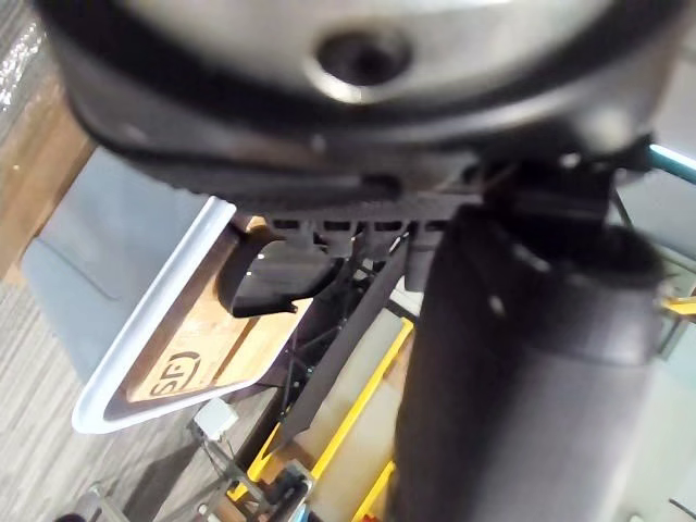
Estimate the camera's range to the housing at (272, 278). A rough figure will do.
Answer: It's about 539 mm away.
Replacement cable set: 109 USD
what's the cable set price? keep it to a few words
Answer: 109 USD
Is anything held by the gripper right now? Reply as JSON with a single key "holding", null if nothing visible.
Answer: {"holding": null}
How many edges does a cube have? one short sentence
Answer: A cube has 12 edges.
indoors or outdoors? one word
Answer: Indoors
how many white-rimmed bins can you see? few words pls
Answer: Just one
